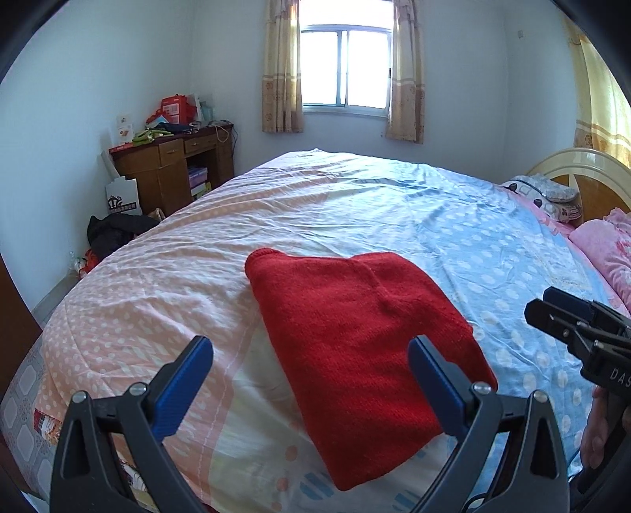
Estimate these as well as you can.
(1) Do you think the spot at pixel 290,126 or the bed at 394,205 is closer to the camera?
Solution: the bed at 394,205
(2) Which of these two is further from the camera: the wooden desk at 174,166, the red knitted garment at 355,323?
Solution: the wooden desk
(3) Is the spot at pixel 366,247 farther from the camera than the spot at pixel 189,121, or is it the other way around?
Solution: the spot at pixel 189,121
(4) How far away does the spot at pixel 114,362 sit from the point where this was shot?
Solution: around 192 millimetres
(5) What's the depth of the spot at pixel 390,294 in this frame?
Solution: around 243 millimetres
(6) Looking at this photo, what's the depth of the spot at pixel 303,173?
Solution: around 807 millimetres
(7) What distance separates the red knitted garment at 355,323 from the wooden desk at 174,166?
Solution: around 1801 millimetres
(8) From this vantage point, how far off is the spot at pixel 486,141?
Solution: around 1617 millimetres
